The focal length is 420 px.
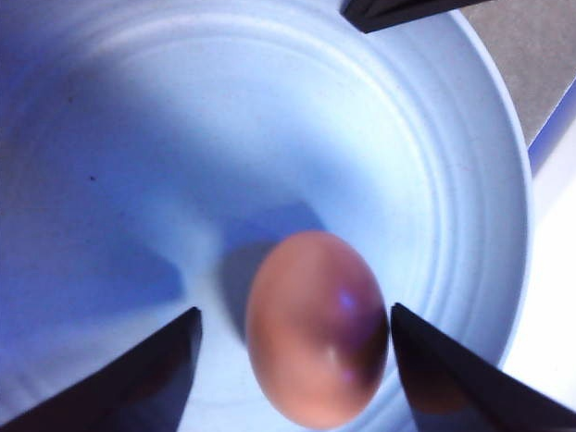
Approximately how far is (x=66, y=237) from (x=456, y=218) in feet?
0.467

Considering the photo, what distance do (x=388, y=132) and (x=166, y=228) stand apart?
0.299 feet

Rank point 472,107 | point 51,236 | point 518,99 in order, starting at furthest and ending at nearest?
1. point 518,99
2. point 472,107
3. point 51,236

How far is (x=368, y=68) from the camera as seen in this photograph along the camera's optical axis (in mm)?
158

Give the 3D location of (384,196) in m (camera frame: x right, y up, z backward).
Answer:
(0.038, 0.008, -0.165)

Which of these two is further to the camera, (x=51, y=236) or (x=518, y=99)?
(x=518, y=99)

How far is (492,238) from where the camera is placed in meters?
0.168

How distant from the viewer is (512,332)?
0.551 feet

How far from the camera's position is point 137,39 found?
13.5 centimetres

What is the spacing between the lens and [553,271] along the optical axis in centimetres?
22.2

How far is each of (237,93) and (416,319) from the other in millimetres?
93

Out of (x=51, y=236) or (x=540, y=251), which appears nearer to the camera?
(x=51, y=236)

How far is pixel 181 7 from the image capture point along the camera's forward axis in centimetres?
13.6

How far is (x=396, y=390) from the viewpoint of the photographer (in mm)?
168

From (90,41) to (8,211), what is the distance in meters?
0.057

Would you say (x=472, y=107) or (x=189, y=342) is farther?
(x=472, y=107)

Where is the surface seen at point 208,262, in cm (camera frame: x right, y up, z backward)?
(-2.8, -1.6, -14.7)

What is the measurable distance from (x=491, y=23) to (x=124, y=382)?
229 millimetres

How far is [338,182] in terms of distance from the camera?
0.519 feet

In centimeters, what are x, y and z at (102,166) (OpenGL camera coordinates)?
(-5.9, 1.6, -13.6)

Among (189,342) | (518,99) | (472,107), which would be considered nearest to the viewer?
(189,342)

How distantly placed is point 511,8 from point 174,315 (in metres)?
0.221

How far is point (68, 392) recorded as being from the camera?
0.080 metres
